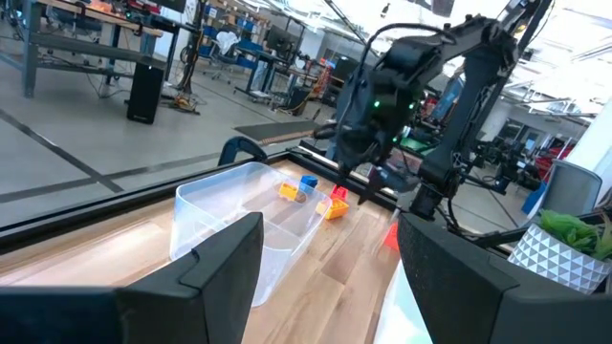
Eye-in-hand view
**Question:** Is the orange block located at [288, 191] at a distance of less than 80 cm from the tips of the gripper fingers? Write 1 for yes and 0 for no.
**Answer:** 1

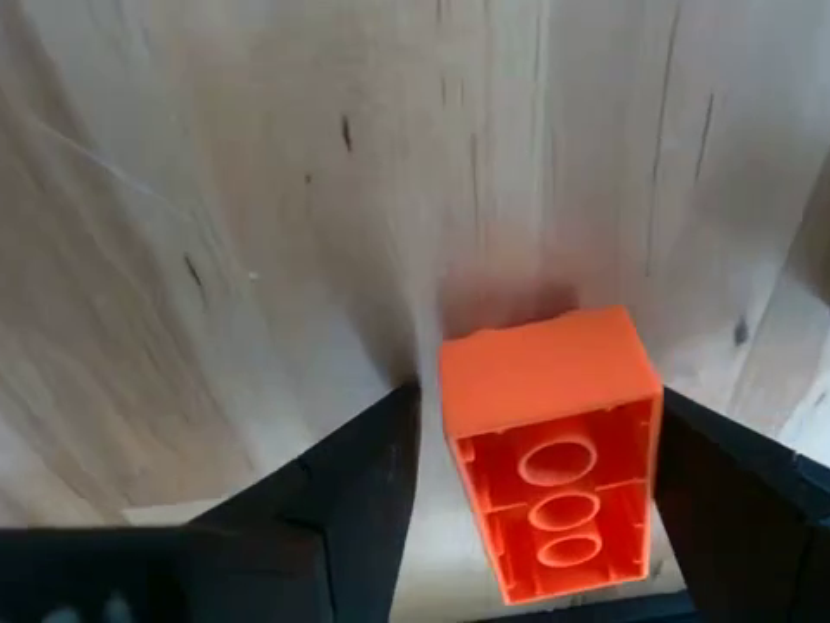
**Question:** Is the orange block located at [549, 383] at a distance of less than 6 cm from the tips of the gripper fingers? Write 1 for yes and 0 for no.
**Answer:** 1

